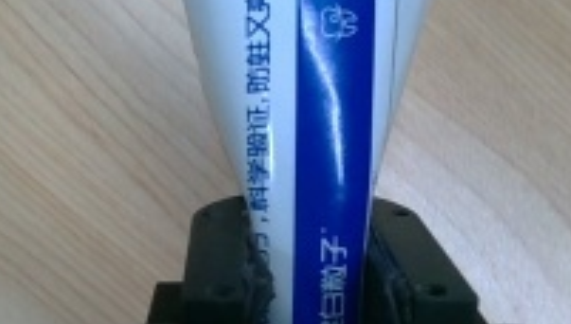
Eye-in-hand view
estimated 3D distance, the toothpaste tube at (313, 86) to pixel (475, 285): 119 mm
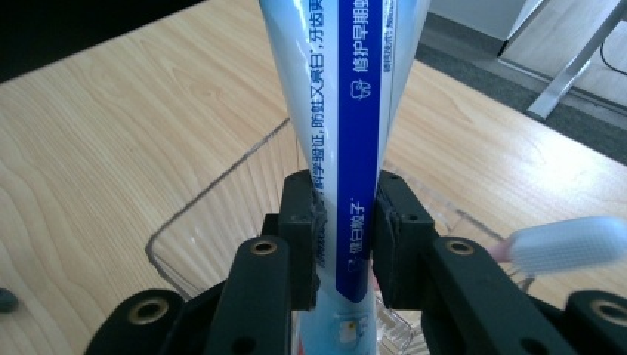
estimated 3D distance, pixel (546, 105) to the container at (215, 200): 1307 mm
